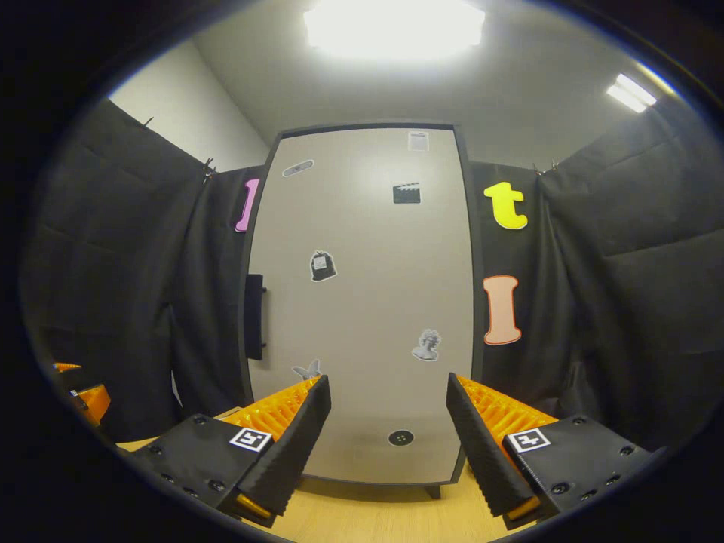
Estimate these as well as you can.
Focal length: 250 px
closer to viewer pixel [495, 129] vs pixel [253, 362] = Pixel [253, 362].
greater camera distance (pixel [276, 110], pixel [335, 424]) = Pixel [276, 110].
pixel [240, 165] range from camera = 2.27 metres.
estimated depth of pixel [240, 133] = 1.99 metres.
